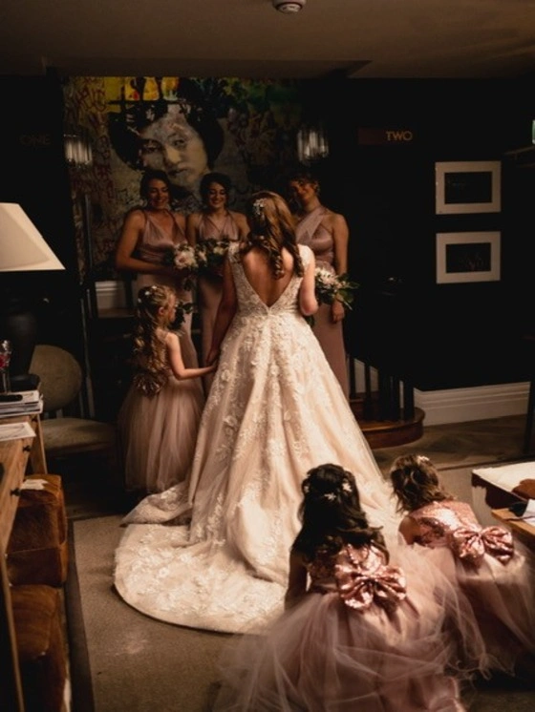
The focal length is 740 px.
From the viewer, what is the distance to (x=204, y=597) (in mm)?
3057

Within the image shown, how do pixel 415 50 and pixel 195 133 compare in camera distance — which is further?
pixel 195 133

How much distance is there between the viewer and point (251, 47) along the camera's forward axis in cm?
489

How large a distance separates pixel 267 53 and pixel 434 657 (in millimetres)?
4145

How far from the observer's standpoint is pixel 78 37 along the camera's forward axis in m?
4.54

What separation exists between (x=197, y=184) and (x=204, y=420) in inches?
131

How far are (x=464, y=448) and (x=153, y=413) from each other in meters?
2.32

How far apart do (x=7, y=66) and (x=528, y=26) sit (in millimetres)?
3465

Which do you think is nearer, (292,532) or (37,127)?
(292,532)

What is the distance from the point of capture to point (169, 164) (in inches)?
257

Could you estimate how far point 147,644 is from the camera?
278cm

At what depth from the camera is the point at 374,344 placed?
6.79 metres

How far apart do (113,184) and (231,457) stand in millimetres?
3599

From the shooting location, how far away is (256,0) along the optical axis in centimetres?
387

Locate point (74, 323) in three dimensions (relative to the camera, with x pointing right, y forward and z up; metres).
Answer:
(-1.52, 5.85, 0.26)

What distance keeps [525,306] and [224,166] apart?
9.48 feet

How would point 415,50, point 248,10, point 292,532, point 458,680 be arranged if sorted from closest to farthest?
point 458,680
point 292,532
point 248,10
point 415,50

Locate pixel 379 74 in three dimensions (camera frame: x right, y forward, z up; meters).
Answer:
(0.87, 5.77, 2.19)

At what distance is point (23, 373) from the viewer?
3551mm

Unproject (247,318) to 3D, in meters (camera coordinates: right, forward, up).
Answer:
(-0.10, 3.79, 0.19)

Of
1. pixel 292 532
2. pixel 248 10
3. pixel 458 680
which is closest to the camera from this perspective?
pixel 458 680

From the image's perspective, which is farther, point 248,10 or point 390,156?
point 390,156

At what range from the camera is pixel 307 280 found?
147 inches
